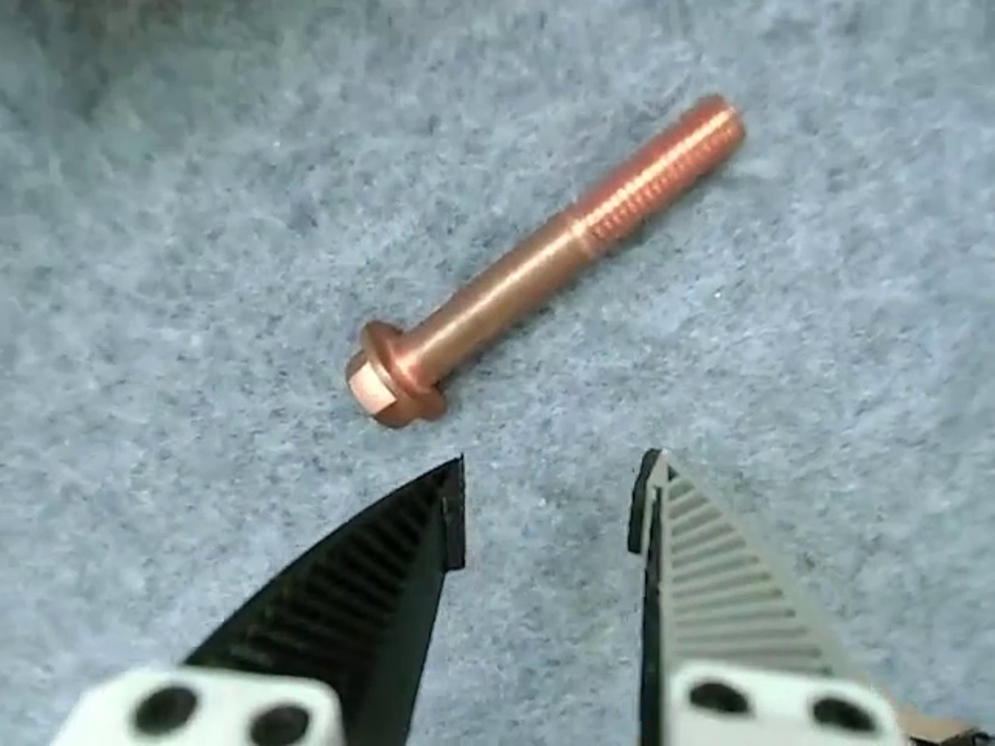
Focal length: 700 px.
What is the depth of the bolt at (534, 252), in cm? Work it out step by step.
Real size ≈ 7.1 cm
Opposite edges: (363, 406), (712, 94)
Size in pixels = √((712 − 363)² + (406 − 94)²) = 468 px
Distance from the camera = focal length × real size / size in pixels = 700 × 7.1 / 468 = 10.6 cm
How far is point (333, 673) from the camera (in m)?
0.080
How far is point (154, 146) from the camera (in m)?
0.105
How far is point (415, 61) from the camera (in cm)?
9.9
